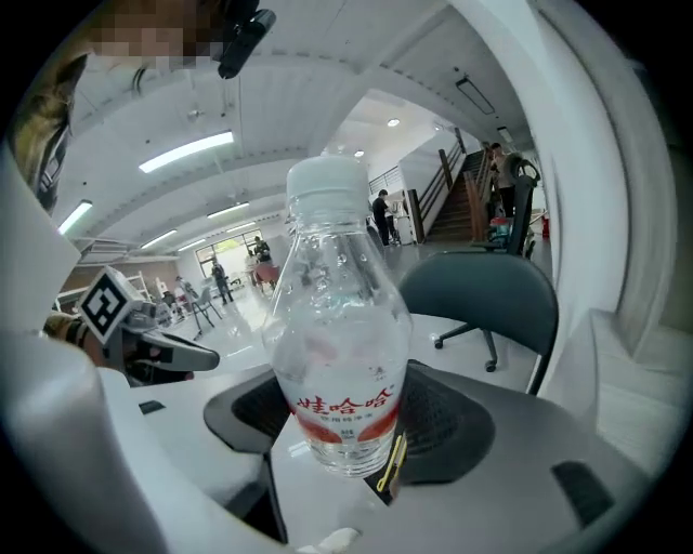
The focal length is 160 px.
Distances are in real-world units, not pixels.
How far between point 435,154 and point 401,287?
5337 millimetres

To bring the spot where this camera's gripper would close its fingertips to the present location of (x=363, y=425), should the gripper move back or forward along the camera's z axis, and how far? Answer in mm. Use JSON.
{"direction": "back", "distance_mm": 48}

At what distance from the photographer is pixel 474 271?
1.087 feet

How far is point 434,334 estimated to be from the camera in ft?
3.76

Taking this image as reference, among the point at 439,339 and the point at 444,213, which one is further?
the point at 444,213

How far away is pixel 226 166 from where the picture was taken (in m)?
2.15

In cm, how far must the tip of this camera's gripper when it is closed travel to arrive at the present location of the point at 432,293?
39.7

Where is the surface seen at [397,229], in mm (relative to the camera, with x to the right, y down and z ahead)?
(1353, -1406, 4137)

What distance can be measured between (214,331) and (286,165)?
11.671ft

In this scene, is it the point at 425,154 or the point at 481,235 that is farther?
the point at 425,154

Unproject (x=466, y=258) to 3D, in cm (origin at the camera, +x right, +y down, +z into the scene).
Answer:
(29.8, -6.1, 35.4)

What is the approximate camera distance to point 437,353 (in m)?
0.97

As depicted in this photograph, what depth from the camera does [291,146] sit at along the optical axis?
248.4 cm

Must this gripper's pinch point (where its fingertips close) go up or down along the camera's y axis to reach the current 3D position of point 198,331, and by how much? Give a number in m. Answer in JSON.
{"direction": "down", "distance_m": 0.898}

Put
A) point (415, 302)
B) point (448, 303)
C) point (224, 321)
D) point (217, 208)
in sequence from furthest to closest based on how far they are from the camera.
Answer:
point (217, 208) > point (224, 321) > point (415, 302) > point (448, 303)

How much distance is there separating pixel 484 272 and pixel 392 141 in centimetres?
480.5

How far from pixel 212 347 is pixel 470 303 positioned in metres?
2.97

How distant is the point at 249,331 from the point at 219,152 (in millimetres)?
2946

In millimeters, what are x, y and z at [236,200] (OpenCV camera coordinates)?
(-2766, -2048, 3368)

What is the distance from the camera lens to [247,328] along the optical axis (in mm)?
2288

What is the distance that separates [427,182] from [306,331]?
4854 millimetres

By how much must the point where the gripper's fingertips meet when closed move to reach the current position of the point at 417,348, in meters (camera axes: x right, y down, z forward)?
(0.517, 0.432, 0.980)

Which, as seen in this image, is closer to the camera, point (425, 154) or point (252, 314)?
point (252, 314)

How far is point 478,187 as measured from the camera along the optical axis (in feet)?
7.50

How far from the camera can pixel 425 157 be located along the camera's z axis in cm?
346.7

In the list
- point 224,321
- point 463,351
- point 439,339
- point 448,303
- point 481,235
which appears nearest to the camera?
point 448,303

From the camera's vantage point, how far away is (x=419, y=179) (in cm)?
348.6
